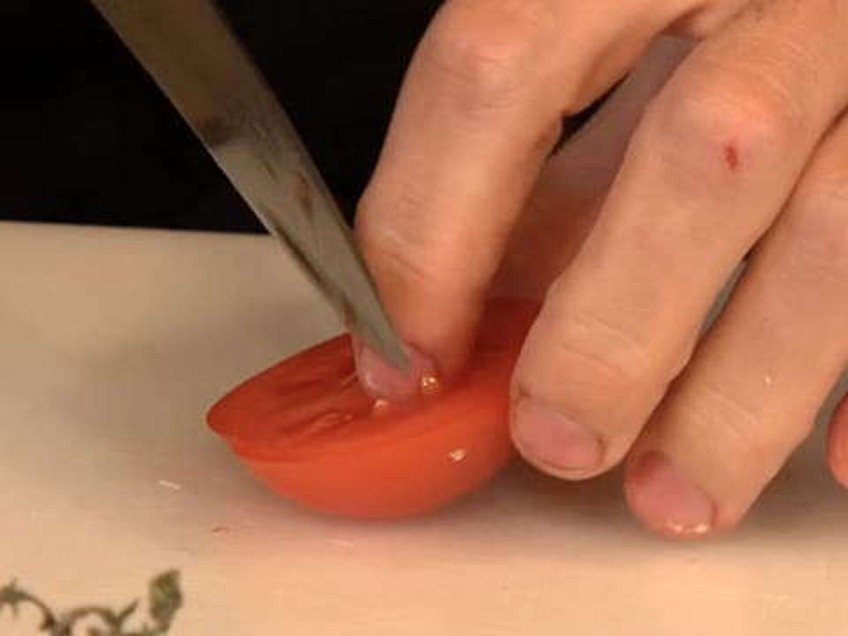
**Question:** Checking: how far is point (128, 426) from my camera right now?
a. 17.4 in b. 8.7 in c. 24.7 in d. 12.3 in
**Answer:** a. 17.4 in

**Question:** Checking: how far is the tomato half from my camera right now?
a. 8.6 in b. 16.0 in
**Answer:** b. 16.0 in

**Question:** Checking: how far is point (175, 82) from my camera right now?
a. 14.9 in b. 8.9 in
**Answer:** a. 14.9 in

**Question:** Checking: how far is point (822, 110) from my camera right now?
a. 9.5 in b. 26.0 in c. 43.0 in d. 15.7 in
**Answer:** d. 15.7 in

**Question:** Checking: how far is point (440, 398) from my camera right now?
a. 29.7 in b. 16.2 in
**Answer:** b. 16.2 in

